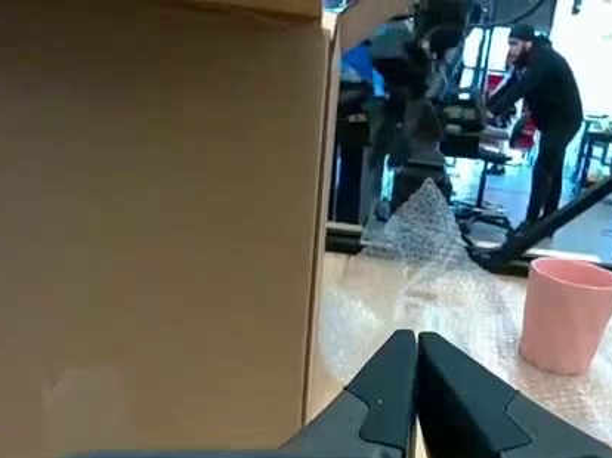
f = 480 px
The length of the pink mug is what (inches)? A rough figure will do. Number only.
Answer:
5
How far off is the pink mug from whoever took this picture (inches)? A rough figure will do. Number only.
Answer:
18
